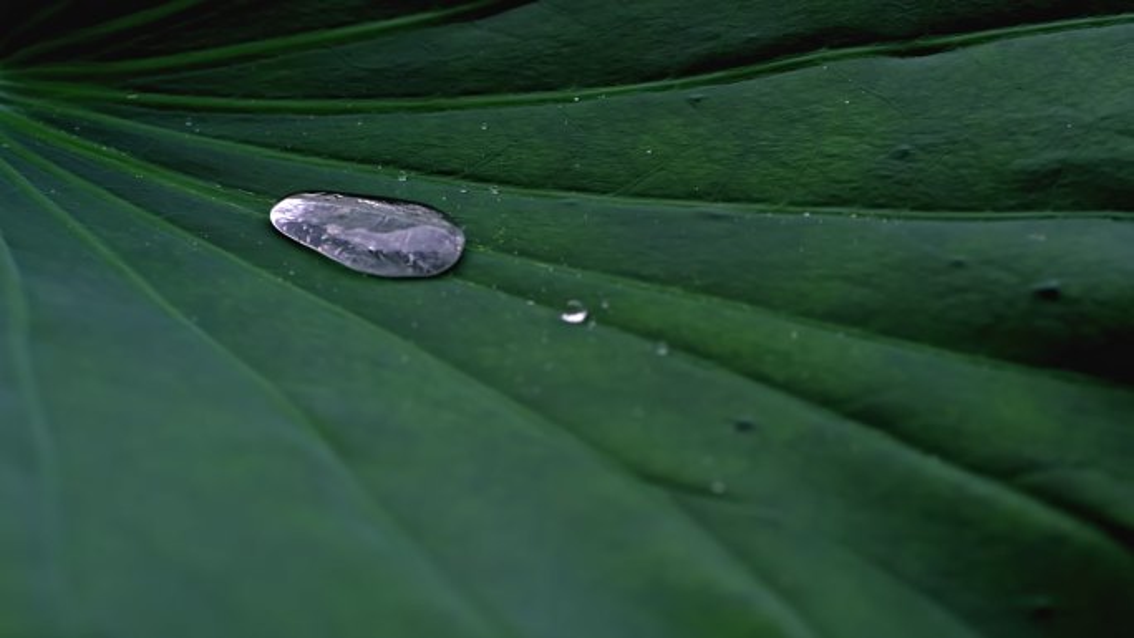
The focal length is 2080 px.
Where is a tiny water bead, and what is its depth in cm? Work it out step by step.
Position in the image: (372, 232)
Edges: (271, 214), (461, 251)
Size in pixels = √((461 - 271)² + (251 - 214)²) = 194 px
Real size ≈ 2.5 cm
Depth = focal length · real size / size in pixels = 2080 · 2.5 / 194 = 26.8 cm
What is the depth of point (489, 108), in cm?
28.9
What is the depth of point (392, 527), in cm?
22.0
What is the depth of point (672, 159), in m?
0.275
